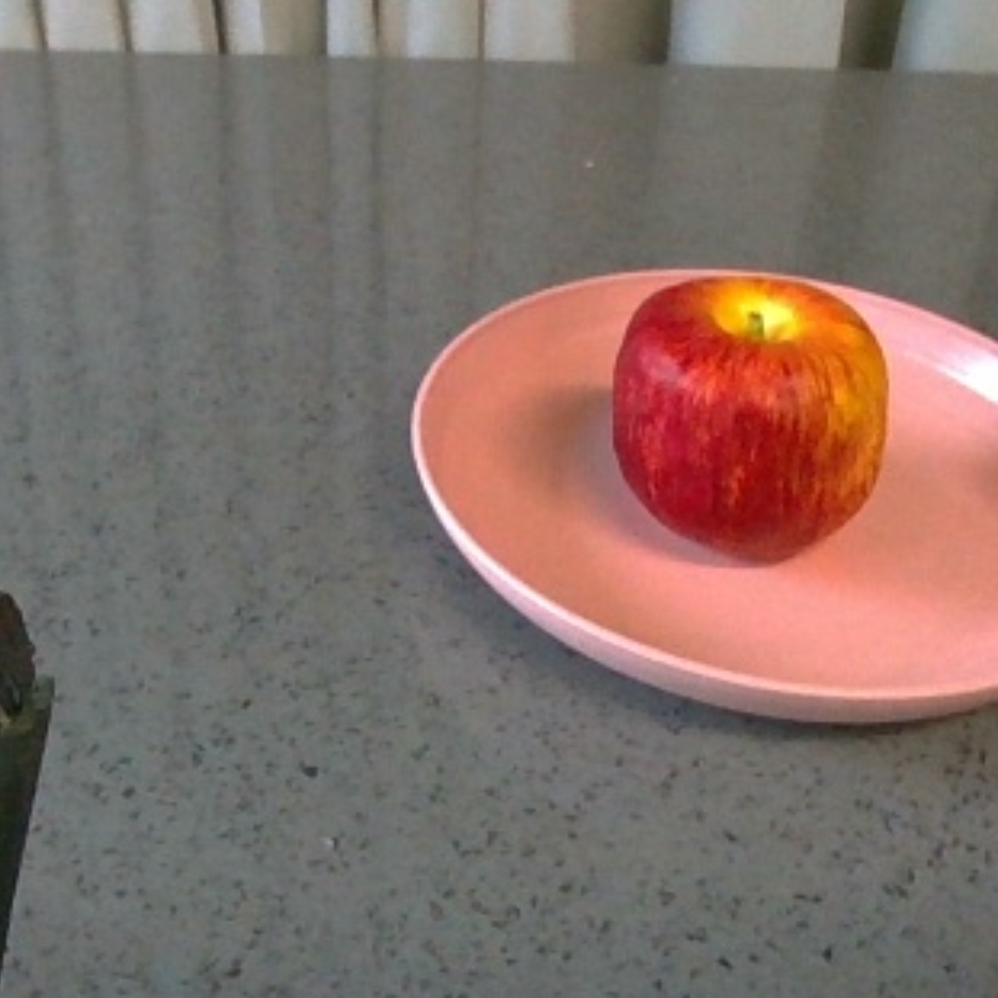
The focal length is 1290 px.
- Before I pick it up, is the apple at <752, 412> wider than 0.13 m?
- No
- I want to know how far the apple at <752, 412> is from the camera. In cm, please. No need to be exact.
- 30 cm
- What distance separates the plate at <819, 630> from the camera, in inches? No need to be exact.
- 12 in
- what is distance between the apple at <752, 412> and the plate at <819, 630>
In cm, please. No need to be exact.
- 6 cm
